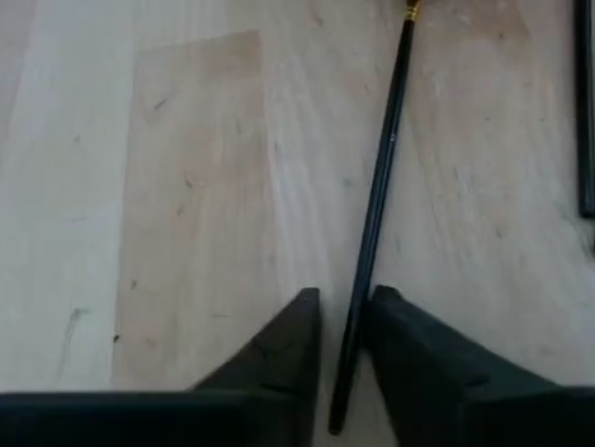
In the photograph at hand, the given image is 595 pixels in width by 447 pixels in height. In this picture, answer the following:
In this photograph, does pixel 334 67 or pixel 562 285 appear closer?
pixel 562 285

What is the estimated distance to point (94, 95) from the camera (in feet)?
0.364

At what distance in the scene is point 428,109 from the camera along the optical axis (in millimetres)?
101

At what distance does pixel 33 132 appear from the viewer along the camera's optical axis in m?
0.109

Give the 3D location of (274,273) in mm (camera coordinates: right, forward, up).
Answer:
(-5, 92, -11)

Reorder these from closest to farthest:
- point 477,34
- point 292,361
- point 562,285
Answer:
point 292,361 < point 562,285 < point 477,34

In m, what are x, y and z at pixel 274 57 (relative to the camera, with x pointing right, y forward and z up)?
(-0.006, 0.110, 0.044)

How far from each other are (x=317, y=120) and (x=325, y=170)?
14 mm

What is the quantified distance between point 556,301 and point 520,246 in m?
0.013

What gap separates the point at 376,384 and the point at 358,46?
0.084 metres

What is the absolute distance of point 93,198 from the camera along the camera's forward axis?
0.102 meters

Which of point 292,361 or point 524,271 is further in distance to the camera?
point 524,271

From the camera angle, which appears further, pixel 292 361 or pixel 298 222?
pixel 298 222

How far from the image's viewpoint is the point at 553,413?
39 millimetres

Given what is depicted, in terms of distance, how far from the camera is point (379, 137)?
0.100 meters

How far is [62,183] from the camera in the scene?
10.4 cm

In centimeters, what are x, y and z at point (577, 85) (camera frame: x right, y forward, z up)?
(6.9, 10.0, 3.4)

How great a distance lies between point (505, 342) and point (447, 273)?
0.018m

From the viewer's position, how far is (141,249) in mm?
94

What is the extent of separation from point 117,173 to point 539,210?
0.101m

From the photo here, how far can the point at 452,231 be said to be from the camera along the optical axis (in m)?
0.091

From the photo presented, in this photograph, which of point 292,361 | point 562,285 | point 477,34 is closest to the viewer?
point 292,361

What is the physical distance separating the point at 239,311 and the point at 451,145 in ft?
0.207
